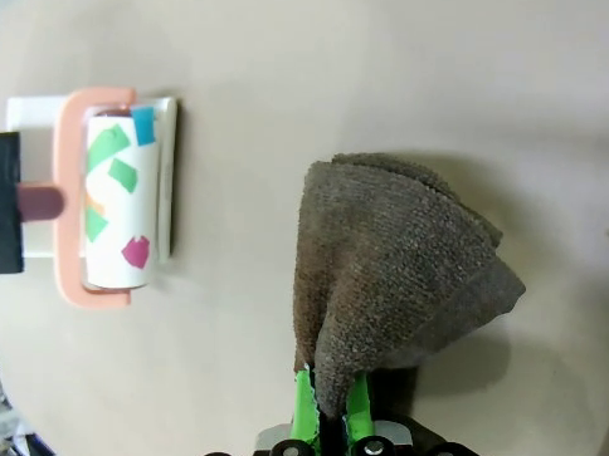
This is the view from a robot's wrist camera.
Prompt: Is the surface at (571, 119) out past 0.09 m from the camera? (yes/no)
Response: Yes.

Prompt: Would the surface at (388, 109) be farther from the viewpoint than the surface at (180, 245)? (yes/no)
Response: No.

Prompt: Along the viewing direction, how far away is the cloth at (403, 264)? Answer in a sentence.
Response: From where the picture was taken, the cloth at (403, 264) is about 0.118 m away.

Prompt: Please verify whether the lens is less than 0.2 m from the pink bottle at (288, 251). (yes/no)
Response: I can't answer that: there isn't a pink bottle in the photo.

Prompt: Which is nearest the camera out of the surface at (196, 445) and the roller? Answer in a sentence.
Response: Comparing the surface at (196, 445) with the roller, the nearer to the camera is the roller.

